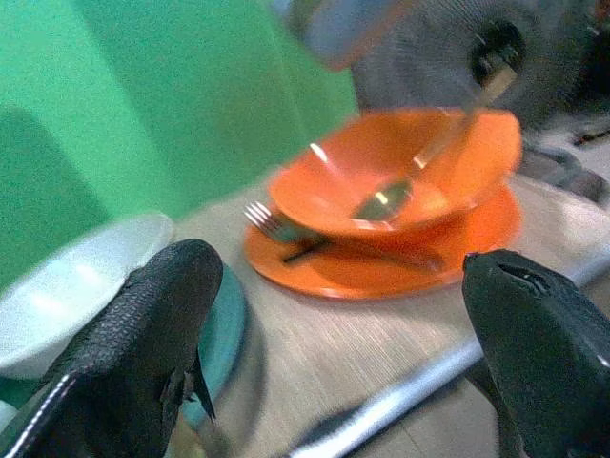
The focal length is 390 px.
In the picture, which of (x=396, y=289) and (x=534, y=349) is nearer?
(x=534, y=349)

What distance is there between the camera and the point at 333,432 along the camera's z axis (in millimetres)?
203

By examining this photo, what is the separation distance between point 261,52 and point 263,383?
0.33m

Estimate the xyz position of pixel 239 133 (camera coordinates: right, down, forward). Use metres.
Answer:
(-0.076, -0.107, 0.434)

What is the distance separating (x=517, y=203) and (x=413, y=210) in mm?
72

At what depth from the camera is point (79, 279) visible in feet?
1.03

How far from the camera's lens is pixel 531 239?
0.26m

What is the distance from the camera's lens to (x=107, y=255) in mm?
324

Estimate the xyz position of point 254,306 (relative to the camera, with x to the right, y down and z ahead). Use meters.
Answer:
(-0.040, 0.059, 0.290)

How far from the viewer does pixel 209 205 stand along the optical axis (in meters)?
0.45

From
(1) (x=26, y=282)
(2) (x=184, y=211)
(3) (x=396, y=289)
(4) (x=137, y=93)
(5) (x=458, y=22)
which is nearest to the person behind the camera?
(3) (x=396, y=289)

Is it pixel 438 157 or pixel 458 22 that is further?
pixel 458 22

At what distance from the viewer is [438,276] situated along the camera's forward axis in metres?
0.25

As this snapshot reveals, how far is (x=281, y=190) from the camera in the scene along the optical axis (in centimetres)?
30.5

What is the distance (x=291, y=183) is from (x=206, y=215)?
0.16m

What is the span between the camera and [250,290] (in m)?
0.31

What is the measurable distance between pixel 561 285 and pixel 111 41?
1.330 feet

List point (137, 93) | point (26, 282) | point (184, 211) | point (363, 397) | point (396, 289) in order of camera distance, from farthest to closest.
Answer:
point (184, 211) → point (137, 93) → point (26, 282) → point (396, 289) → point (363, 397)

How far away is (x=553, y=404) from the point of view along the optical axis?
0.216ft

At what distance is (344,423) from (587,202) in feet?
0.76

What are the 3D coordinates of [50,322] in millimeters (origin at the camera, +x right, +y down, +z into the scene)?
(-195, 71, 290)

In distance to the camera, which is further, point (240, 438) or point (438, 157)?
point (438, 157)
